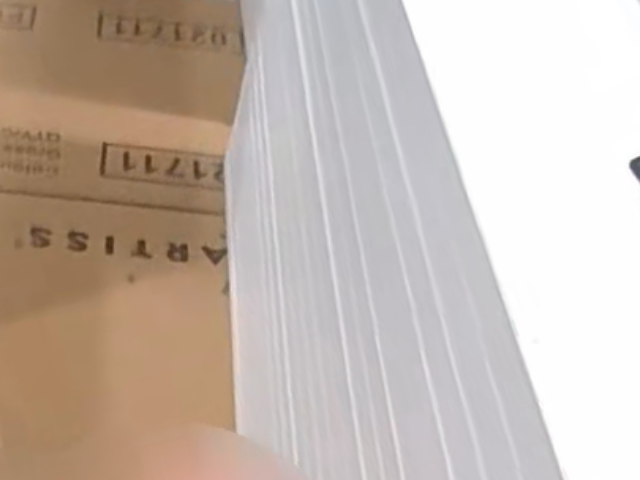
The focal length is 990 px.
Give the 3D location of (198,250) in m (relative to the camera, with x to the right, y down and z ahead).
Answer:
(-0.089, 0.007, 0.720)

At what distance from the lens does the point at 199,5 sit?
1.00 m

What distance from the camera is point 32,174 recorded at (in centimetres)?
73.7

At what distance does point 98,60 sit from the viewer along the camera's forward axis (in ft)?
2.95

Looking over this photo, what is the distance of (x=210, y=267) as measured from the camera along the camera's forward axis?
710mm

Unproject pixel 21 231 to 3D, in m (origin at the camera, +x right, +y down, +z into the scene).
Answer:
(-0.212, -0.006, 0.684)

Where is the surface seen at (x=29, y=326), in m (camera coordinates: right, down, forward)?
(-0.186, 0.055, 0.617)

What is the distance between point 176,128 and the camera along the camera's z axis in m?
0.82

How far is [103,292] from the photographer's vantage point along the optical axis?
25.68 inches

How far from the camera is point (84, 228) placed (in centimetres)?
69.6

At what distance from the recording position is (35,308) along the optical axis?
62.7cm

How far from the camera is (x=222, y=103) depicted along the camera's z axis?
0.90 m
